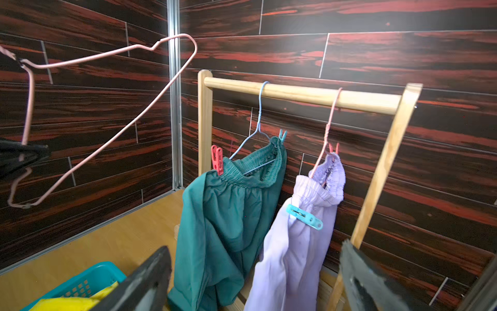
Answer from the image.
the red-pink clothespin at x=216, y=151 sideways correction:
6.9 cm left
distance, fingertips to the light blue clothespin at x=304, y=216:
16.2 cm
approach-axis distance from the jaw tips to the red-pink clothespin at x=216, y=151:
23.4 cm
